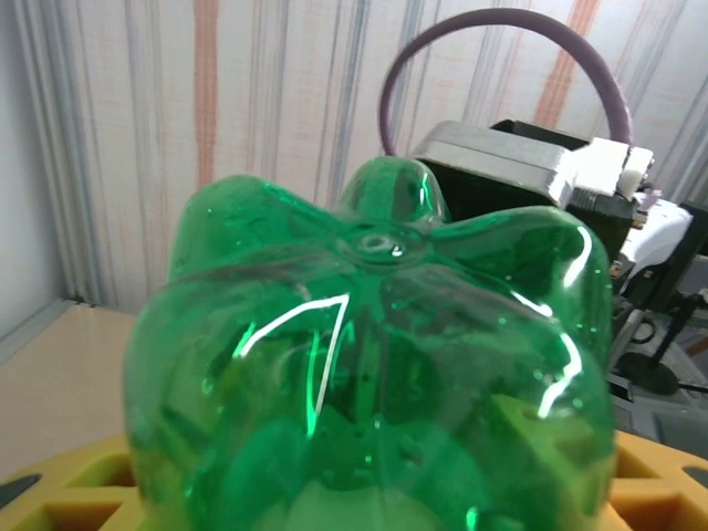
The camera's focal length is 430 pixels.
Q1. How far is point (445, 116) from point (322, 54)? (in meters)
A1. Approximately 0.207 m.

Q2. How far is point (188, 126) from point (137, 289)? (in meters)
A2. Approximately 0.359 m.

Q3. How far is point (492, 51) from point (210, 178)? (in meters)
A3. Approximately 0.489 m.

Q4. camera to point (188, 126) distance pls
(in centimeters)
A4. Maybe 70.5 cm.

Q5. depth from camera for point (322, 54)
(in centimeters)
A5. Depth: 63.7 cm.

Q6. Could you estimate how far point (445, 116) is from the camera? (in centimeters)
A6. Maybe 66.0 cm.

